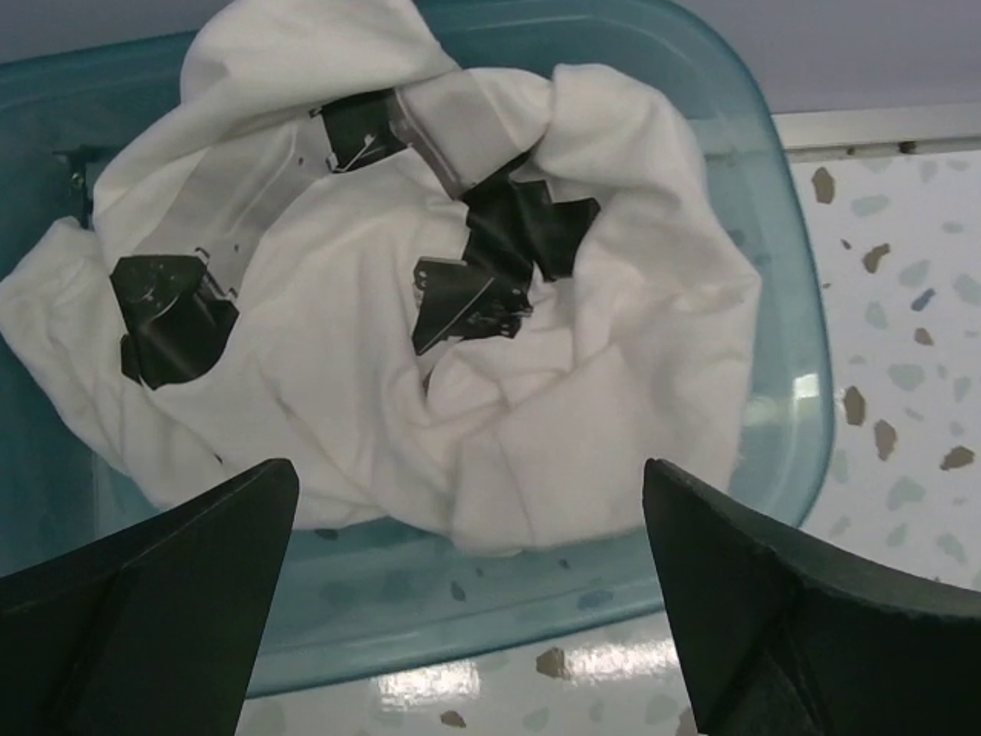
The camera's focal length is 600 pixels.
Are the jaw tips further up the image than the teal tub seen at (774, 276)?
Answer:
No.
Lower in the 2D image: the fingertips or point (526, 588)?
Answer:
Point (526, 588) is lower in the 2D image.
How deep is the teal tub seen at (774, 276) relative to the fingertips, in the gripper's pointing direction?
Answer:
Estimated 10.5cm.
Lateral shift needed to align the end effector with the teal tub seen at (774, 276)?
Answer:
Should be 11.8cm to the right.
